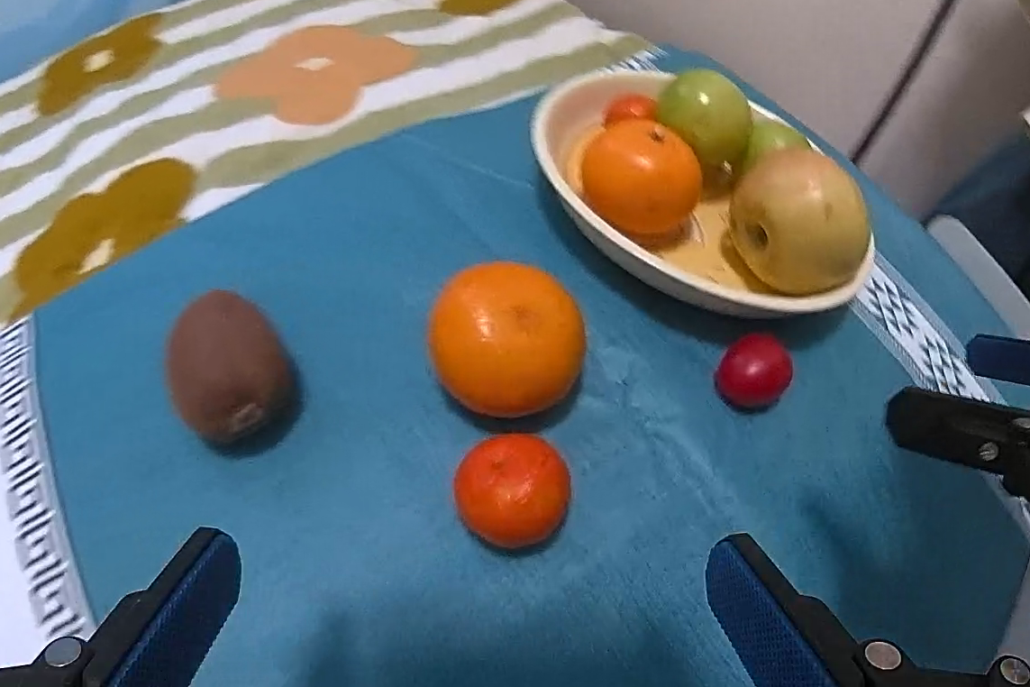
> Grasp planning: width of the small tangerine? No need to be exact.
approximately 0.04 metres
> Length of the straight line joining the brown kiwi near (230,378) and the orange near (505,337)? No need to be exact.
approximately 0.10 metres
